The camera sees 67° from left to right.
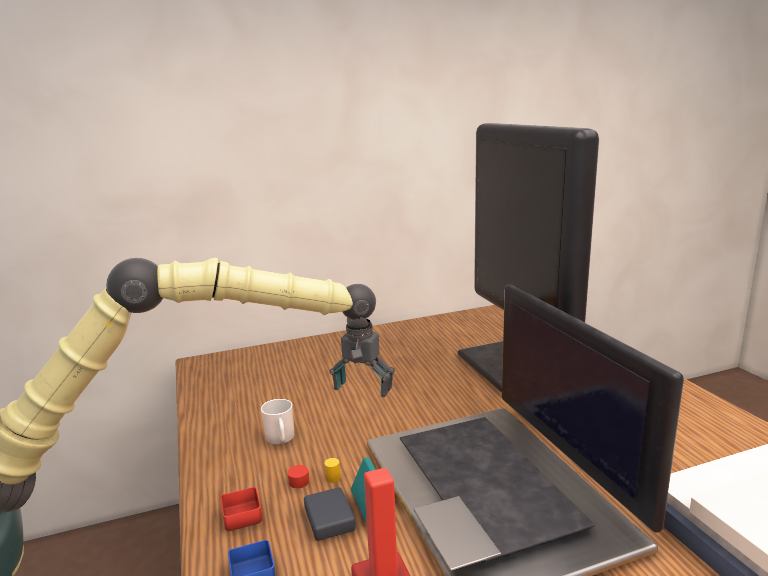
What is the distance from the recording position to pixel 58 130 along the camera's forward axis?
204.6 centimetres

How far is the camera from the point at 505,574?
1.201m

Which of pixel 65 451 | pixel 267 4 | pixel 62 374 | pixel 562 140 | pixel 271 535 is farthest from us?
pixel 65 451

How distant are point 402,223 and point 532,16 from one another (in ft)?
3.504

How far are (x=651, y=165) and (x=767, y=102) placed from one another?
0.802 meters

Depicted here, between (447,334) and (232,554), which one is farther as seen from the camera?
(447,334)

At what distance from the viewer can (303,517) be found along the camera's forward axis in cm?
142.4

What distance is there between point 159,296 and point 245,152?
1.222m

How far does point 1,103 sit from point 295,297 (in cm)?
146.6

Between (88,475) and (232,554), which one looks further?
(88,475)

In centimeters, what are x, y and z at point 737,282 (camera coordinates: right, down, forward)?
(211.7, -3.3, 344.2)

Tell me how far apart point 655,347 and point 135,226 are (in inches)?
112.40

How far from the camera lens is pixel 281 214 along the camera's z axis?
240.1 centimetres

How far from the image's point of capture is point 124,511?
8.338ft

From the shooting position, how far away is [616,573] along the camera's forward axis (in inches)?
48.11

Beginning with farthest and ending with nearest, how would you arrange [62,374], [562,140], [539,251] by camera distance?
1. [539,251]
2. [562,140]
3. [62,374]

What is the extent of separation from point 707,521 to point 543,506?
34.0 centimetres

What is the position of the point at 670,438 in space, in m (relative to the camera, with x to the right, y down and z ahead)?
(0.584, 0.307, 1.172)

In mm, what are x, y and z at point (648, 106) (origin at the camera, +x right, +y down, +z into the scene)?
(1319, -905, 2867)

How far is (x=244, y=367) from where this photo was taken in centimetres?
224.4

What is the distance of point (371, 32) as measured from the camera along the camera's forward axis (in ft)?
7.591

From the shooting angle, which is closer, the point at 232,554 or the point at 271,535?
the point at 232,554

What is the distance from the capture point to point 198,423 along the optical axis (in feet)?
6.112
